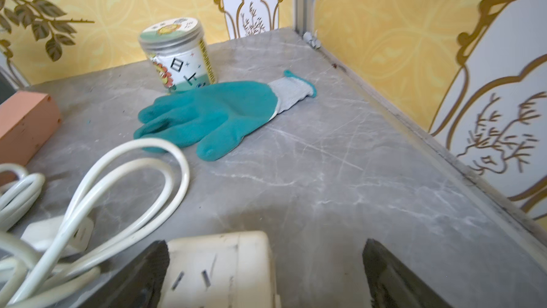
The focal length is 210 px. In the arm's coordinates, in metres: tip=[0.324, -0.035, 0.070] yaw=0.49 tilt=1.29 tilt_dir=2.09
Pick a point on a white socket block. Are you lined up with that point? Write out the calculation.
White socket block: pixel (219, 269)
Where the gripper would land if it went straight down: (263, 260)
Gap right in the image ~ -0.022 m
Gap up in the image ~ -0.004 m
Image right, in the arm's axes = (cos(yaw), sin(yaw)) = (cos(0.49), sin(0.49)) = (0.882, 0.471)
Image up, in the arm's axes = (-sin(yaw), cos(yaw)) = (-0.471, 0.882)
Move = gap right * image right + gap up * image up = -0.022 * (0.882, 0.471) + (-0.004) * (-0.471, 0.882) = (-0.018, -0.014) m
Target = tip + move = (0.324, -0.035) + (-0.018, -0.014) = (0.306, -0.049) m
Length of the move = sqrt((-0.018)**2 + (-0.014)**2) = 0.023 m
Lined up (within 0.02 m)? 0.023 >= 0.02, so no
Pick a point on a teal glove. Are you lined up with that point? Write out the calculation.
Teal glove: pixel (216, 115)
Where the gripper would land if it went straight down: (263, 260)
Gap right in the image ~ -0.062 m
Gap up in the image ~ 0.161 m
Image right, in the arm's axes = (cos(yaw), sin(yaw)) = (cos(0.49), sin(0.49)) = (0.882, 0.471)
Image up, in the arm's axes = (-sin(yaw), cos(yaw)) = (-0.471, 0.882)
Move = gap right * image right + gap up * image up = -0.062 * (0.882, 0.471) + 0.161 * (-0.471, 0.882) = (-0.131, 0.113) m
Target = tip + move = (0.324, -0.035) + (-0.131, 0.113) = (0.193, 0.078) m
Length of the move = sqrt((-0.131)**2 + 0.113**2) = 0.173 m
Lined up (within 0.02 m)? 0.173 >= 0.02, so no
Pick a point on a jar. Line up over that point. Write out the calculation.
Jar: pixel (177, 54)
Where the gripper would land if it went straight down: (263, 260)
Gap right in the image ~ -0.109 m
Gap up in the image ~ 0.223 m
Image right, in the arm's axes = (cos(yaw), sin(yaw)) = (cos(0.49), sin(0.49)) = (0.882, 0.471)
Image up, in the arm's axes = (-sin(yaw), cos(yaw)) = (-0.471, 0.882)
Move = gap right * image right + gap up * image up = -0.109 * (0.882, 0.471) + 0.223 * (-0.471, 0.882) = (-0.201, 0.145) m
Target = tip + move = (0.324, -0.035) + (-0.201, 0.145) = (0.123, 0.110) m
Length of the move = sqrt((-0.201)**2 + 0.145**2) = 0.248 m
Lined up already (within 0.02 m)? 0.248 >= 0.02, so no
